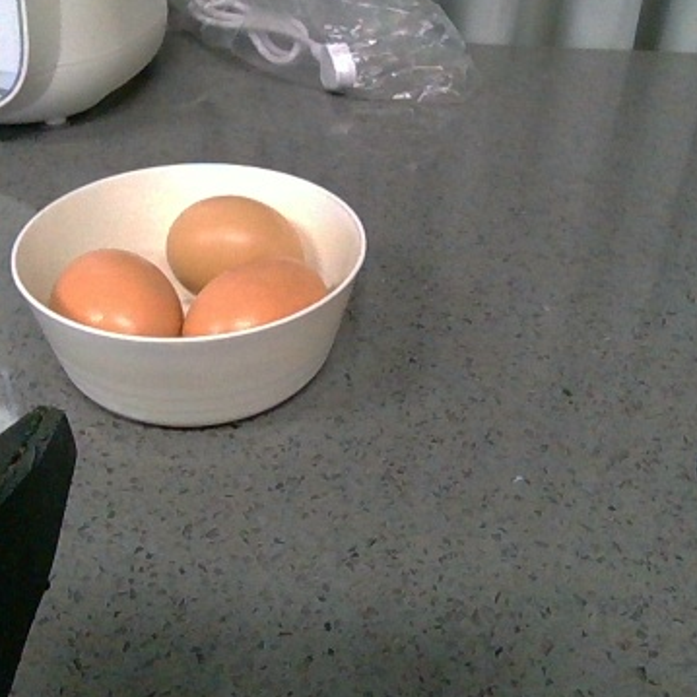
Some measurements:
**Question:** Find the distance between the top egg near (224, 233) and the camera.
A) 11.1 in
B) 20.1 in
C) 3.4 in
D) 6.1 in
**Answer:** A

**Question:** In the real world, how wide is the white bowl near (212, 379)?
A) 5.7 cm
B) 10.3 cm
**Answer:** B

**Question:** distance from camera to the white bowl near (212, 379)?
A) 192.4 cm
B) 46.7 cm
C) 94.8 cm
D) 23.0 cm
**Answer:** D

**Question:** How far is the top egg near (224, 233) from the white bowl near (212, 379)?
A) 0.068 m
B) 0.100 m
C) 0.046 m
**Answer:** A

